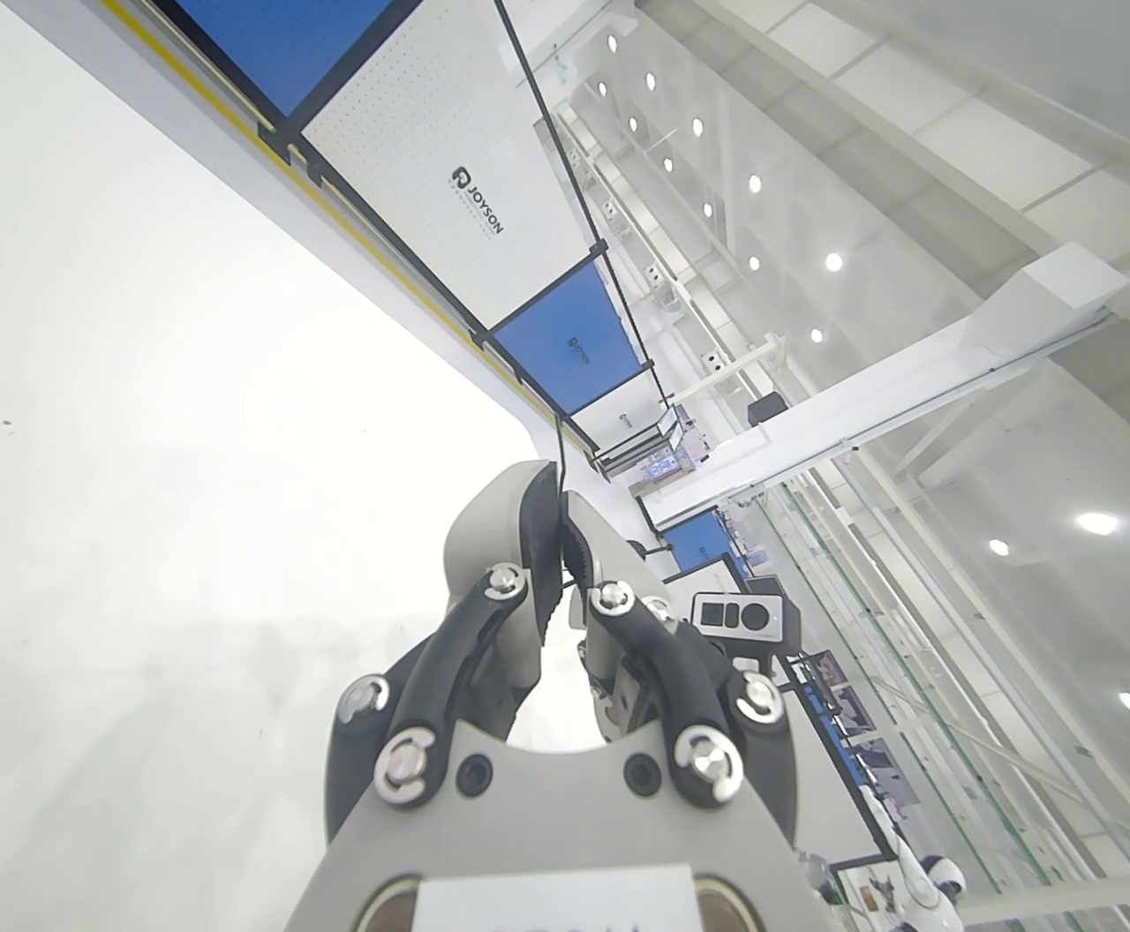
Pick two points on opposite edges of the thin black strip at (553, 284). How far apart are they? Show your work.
True span ≈ 88.4 cm
Endpoints: (492, 334), (605, 243)
Span in the image = √((605 - 492)² + (334 - 243)²) = 145 px
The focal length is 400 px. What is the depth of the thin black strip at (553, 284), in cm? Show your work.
Distance from the camera = focal length · true span / span in the image = 400 · 88.4 / 145 = 243.9 cm
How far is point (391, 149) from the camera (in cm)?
169.5
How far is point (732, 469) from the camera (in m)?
3.72
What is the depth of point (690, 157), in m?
4.79
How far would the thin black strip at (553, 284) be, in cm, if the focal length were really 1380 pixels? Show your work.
Distance from the camera = focal length · true span / span in the image = 1380 · 88.4 / 145 = 841.3 cm
